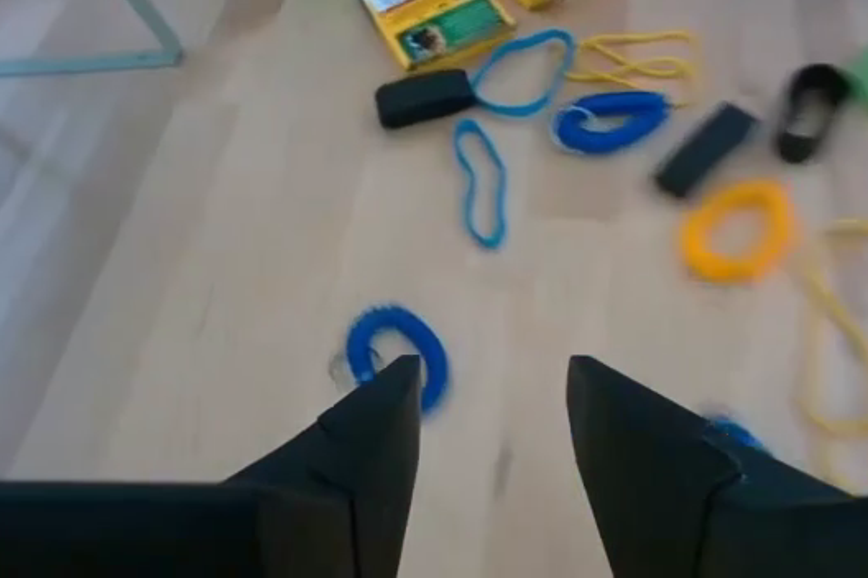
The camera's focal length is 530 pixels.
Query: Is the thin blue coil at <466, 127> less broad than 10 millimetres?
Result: Nope.
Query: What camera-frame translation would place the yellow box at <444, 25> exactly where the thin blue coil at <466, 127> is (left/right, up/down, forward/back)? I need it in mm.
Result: right by 12, then down by 69, then back by 21
